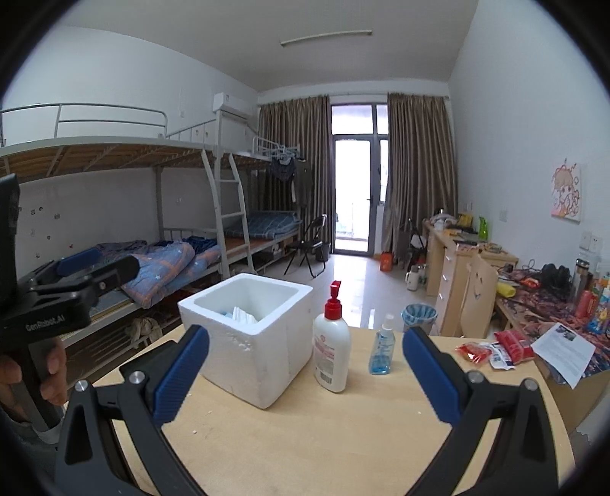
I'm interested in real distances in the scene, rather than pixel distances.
Say how far pixel (400,157) is from pixel (440,340). No need to be exact.
331 centimeters
Say how far pixel (406,261) is from pixel (125,165). No need to be exact.
366 centimeters
Say how far pixel (354,243) is from pixel (243,112). No need to be exact.
292 centimeters
How far does the camera sit from pixel (354,243)? No need to be exact.
391 centimeters
